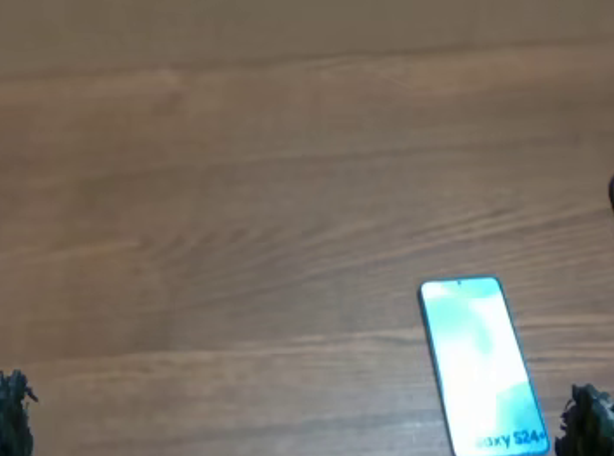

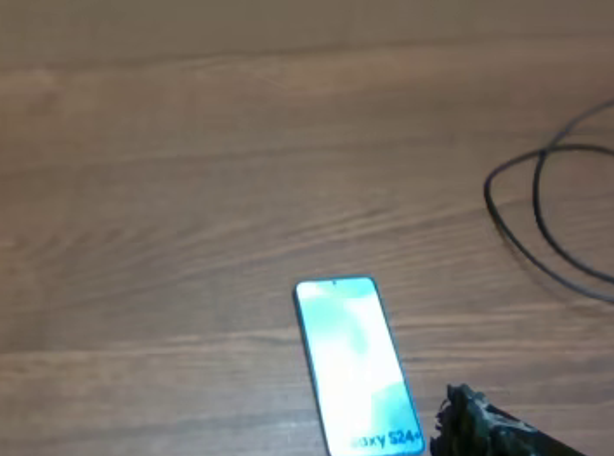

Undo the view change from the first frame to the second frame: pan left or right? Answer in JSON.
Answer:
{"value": "left"}
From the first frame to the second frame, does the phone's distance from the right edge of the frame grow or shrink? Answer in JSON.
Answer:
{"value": "grow"}
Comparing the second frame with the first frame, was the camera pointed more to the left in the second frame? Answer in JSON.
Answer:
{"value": "no"}
